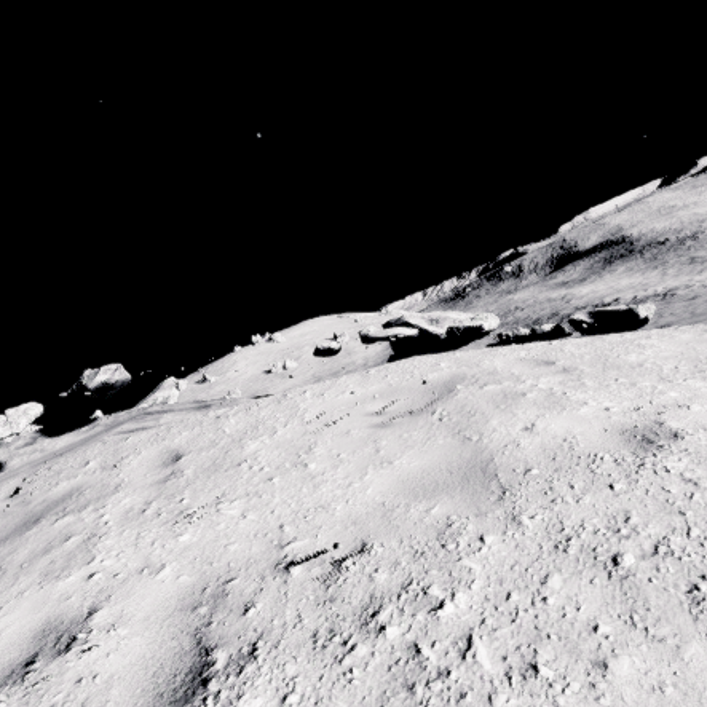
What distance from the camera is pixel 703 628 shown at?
6.54 feet

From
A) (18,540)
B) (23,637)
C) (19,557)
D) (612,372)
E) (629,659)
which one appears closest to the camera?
(629,659)

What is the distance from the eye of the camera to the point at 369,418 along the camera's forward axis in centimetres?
512

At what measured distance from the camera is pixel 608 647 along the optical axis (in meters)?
2.02

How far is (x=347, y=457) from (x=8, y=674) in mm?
2793

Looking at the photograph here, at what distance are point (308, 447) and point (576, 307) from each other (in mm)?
69256

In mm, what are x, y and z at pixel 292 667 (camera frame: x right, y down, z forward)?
(-301, 1570, 2346)

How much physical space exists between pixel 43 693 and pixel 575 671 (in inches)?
106

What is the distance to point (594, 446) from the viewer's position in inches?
137

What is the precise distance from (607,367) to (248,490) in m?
3.86

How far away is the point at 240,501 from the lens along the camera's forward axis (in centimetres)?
404

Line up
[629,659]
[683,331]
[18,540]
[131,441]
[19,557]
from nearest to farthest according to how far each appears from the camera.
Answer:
[629,659]
[19,557]
[18,540]
[131,441]
[683,331]

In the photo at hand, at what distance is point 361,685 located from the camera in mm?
2146

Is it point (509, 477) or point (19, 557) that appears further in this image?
point (19, 557)

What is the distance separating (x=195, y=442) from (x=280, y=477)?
5.06ft

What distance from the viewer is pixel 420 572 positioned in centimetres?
276

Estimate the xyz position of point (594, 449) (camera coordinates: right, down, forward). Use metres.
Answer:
(1.60, 0.67, 3.44)

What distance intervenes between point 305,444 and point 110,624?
2.32m

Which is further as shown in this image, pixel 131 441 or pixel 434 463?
pixel 131 441

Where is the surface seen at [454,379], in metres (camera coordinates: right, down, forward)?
(1.05, 0.32, 5.49)

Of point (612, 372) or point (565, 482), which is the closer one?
point (565, 482)

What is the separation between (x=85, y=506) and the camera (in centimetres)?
447

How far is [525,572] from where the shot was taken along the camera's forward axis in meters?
2.54
